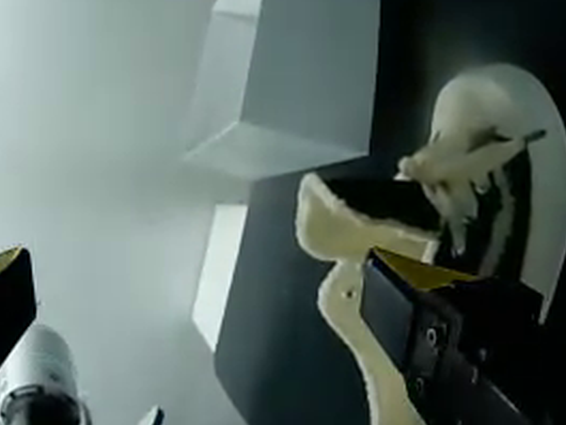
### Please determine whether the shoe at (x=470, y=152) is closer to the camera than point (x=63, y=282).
Yes

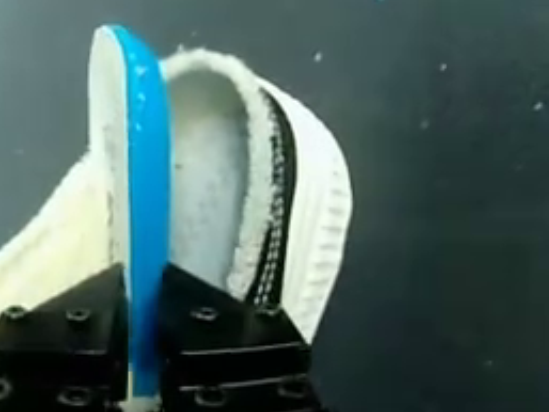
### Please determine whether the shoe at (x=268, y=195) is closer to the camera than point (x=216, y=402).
No

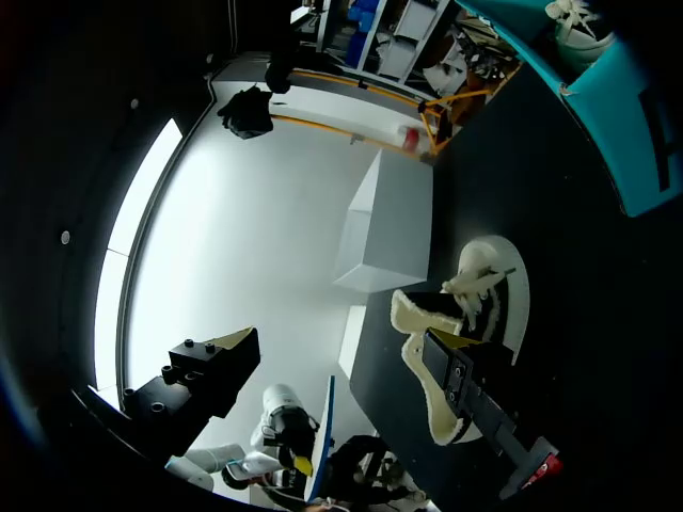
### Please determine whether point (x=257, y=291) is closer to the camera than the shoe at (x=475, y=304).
No

